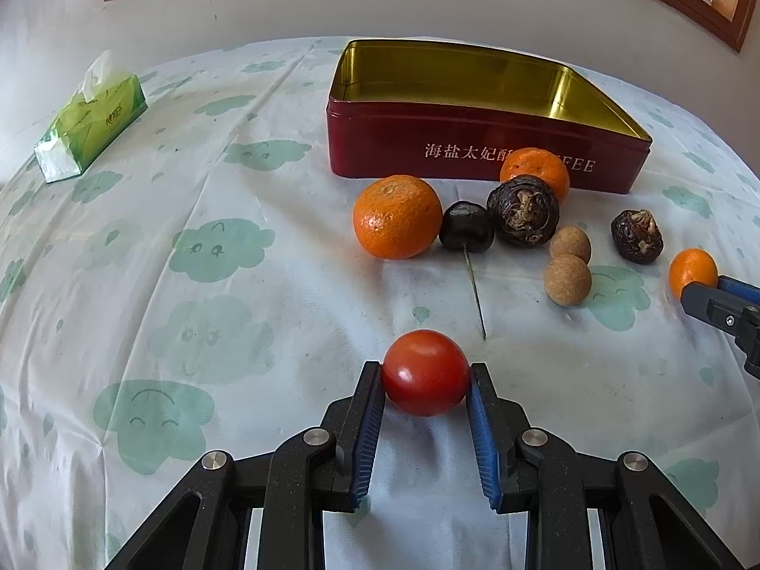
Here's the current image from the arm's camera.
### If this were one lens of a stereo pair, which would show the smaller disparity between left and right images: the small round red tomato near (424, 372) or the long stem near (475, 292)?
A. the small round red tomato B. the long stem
B

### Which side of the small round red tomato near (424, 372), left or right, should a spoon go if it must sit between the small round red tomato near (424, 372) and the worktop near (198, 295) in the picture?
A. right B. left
B

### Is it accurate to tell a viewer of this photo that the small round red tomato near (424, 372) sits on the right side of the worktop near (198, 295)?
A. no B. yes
B

